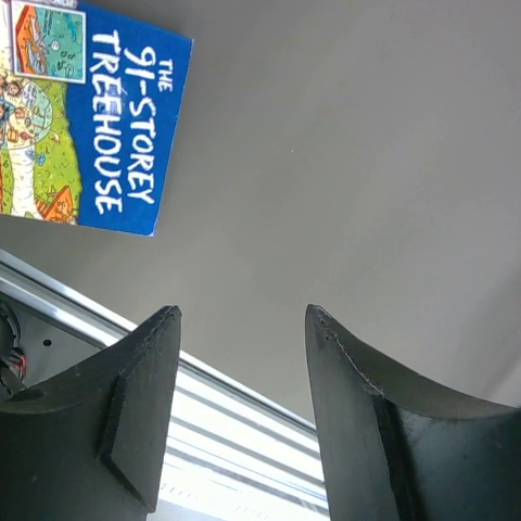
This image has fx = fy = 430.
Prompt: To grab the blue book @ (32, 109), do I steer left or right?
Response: left

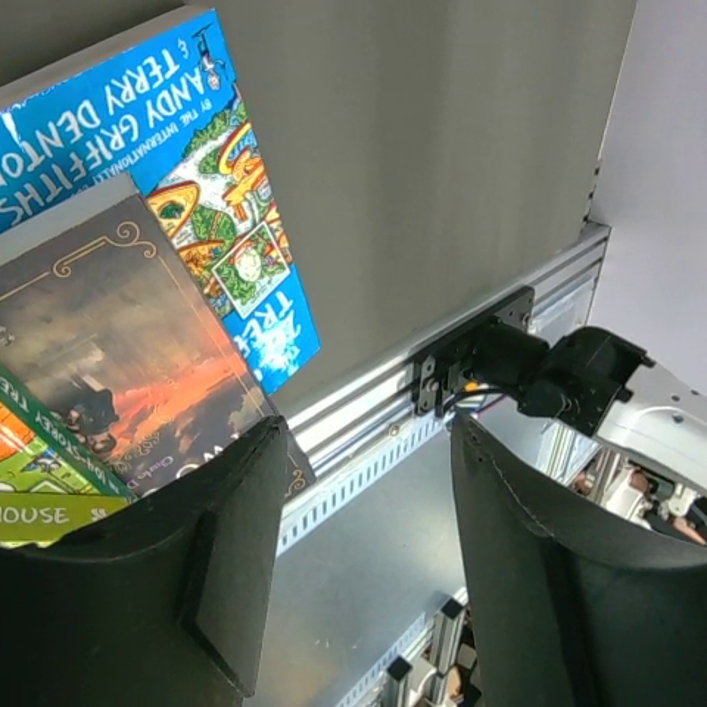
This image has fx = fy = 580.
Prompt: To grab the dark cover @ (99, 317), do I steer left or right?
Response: left

